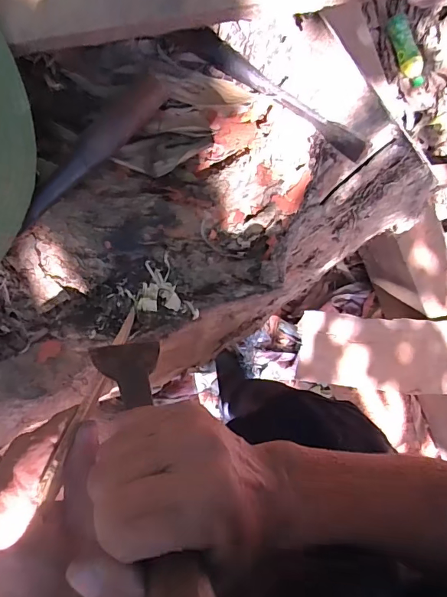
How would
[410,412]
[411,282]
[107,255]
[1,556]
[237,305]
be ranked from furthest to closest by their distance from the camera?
[410,412], [411,282], [237,305], [107,255], [1,556]

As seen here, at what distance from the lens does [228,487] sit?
0.180 meters

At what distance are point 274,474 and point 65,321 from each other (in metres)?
0.254

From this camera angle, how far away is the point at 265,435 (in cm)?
122.4

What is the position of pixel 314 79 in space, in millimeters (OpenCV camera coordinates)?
(102, -247, 480)

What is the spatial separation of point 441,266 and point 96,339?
3.310 ft

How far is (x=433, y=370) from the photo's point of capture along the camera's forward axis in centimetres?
108.2

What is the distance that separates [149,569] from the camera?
0.568ft

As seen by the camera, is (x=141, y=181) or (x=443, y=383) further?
(x=443, y=383)

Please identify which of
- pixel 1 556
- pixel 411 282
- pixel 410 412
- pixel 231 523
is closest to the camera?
pixel 231 523

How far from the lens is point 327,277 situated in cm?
126.9

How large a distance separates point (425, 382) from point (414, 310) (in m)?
0.188

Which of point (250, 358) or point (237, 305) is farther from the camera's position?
point (250, 358)

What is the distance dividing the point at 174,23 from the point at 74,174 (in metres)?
0.163

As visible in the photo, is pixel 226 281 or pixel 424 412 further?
pixel 424 412

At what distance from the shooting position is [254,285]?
17.74 inches

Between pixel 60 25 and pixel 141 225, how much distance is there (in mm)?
178

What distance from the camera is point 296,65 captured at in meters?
0.483

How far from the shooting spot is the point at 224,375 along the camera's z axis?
1.225 meters

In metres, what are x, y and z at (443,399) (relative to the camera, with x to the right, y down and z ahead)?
(0.582, 0.266, 1.126)

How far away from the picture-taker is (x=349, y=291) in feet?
4.191

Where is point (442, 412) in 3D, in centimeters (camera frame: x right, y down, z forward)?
(58.9, 30.6, 114.9)

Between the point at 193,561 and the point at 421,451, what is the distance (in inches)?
49.25
